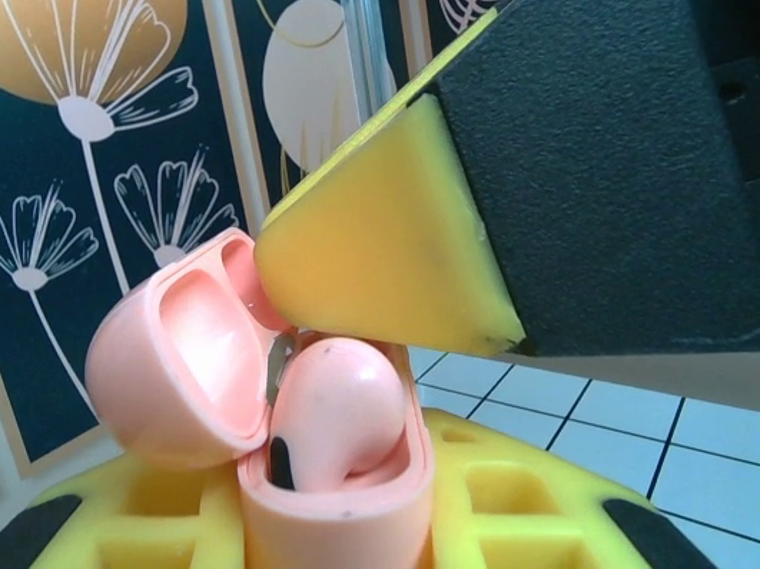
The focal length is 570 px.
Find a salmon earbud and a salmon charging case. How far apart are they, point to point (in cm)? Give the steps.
Salmon earbud: pixel (338, 419), depth ≈ 6.0 cm
Salmon charging case: pixel (208, 353), depth ≈ 6.7 cm
Offset in the image plane ≈ 1.6 cm
Depth offset = 6.7 - 6.0 = 0.7 cm
Distance = √(offset in the image plane² + depth offset²) = √(1.6² + 0.7²) = 1.7 cm
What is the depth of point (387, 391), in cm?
6.3
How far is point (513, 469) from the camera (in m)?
0.070
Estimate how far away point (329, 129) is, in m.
0.815
